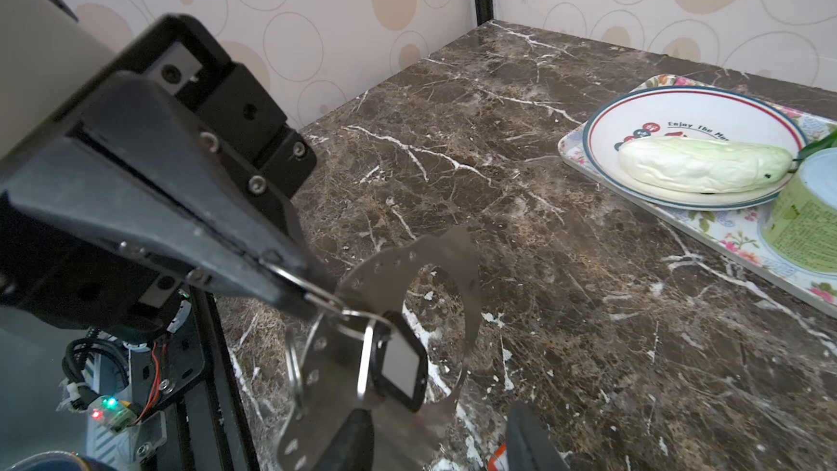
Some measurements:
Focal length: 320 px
### The floral tray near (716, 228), relative to the gripper: left side or right side?
right

### What forward advance puts the fingertips level with the floral tray? (in cm) Roughly is fine. Digits only.
21

